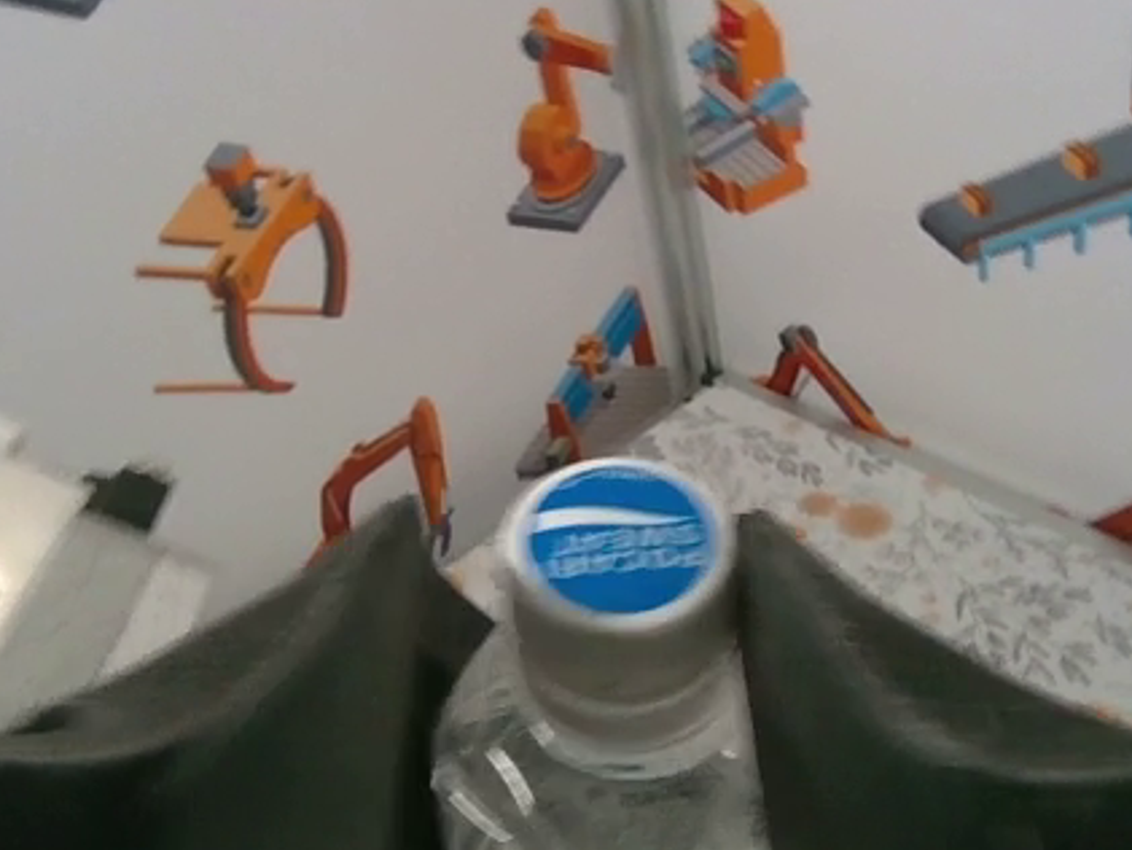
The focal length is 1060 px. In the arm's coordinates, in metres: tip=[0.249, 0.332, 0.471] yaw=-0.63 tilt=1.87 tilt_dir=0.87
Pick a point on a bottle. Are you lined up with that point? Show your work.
Bottle: at (584, 819)
Where the gripper would land if it went straight down: (573, 527)
Gap right in the image ≈ -0.005 m
Gap up in the image ≈ -0.024 m
Image right, in the arm's axes = (cos(yaw), sin(yaw)) = (cos(-0.63), sin(-0.63)) = (0.808, -0.589)
Image up, in the arm's axes = (-sin(yaw), cos(yaw)) = (0.589, 0.808)
Move = gap right × image right + gap up × image up = -0.005 × (0.808, -0.589) + (-0.024) × (0.589, 0.808) = (-0.018, -0.016) m
New position = tip + move = (0.249, 0.332) + (-0.018, -0.016) = (0.231, 0.316) m
Length of the move = √((-0.018)² + (-0.016)²) = 0.024 m
Lined up (within 0.02 m)? 0.024 ≥ 0.02, so no
